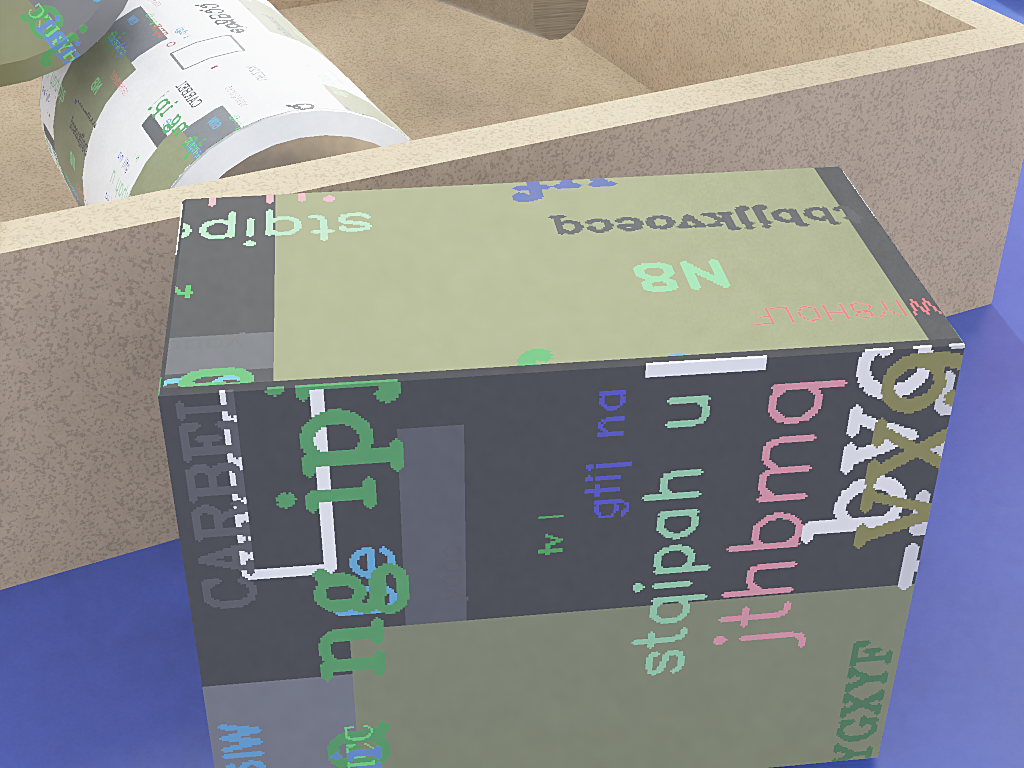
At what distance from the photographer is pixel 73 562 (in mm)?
308

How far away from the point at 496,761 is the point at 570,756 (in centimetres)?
1.3

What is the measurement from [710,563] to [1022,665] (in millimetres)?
89

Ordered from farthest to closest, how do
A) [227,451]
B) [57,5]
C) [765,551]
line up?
[57,5] → [765,551] → [227,451]

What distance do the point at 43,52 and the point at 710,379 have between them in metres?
0.199

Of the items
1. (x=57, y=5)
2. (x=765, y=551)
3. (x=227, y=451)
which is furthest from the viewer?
(x=57, y=5)

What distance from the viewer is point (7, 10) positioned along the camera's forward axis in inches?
13.10

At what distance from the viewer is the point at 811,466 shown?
227 mm

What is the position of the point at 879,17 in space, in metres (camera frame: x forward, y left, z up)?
(0.395, -0.098, 0.097)

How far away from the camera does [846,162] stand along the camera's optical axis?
1.146ft

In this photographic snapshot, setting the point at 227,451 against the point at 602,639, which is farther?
the point at 602,639

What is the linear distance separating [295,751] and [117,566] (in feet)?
0.265

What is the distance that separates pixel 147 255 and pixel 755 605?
5.10 inches

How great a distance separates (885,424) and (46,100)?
252 millimetres

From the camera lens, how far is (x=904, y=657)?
0.948 feet

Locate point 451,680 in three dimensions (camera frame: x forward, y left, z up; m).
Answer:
(0.243, 0.010, -0.048)

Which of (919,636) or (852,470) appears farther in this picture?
(919,636)

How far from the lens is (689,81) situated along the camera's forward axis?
488 millimetres

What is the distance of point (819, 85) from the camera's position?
33.3 cm

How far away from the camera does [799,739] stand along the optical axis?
261 mm

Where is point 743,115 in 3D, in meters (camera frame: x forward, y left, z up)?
(0.328, -0.051, 0.059)

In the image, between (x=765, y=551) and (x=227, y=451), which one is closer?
(x=227, y=451)

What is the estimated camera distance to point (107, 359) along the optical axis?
0.941ft
